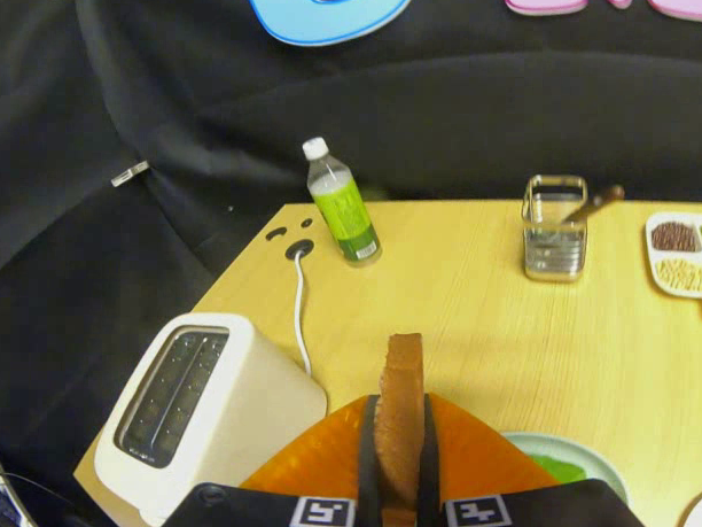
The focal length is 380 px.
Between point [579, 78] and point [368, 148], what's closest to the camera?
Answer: Of point [368, 148] and point [579, 78], the one nearer the lens is point [579, 78].
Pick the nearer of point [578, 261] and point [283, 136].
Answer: Between point [283, 136] and point [578, 261], the nearer to the camera turns out to be point [578, 261].
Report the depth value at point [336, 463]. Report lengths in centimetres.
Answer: Point [336, 463] lies at roughly 9.4 cm from the camera.
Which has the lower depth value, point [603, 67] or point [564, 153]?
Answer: When point [603, 67] and point [564, 153] are compared by distance to the camera, the closer is point [603, 67].
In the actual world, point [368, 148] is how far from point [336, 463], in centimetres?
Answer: The real-world distance between point [368, 148] and point [336, 463] is approximately 63.1 cm.
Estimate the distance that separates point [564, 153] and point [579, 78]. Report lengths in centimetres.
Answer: The real-world distance between point [564, 153] and point [579, 78] is approximately 14.3 cm.
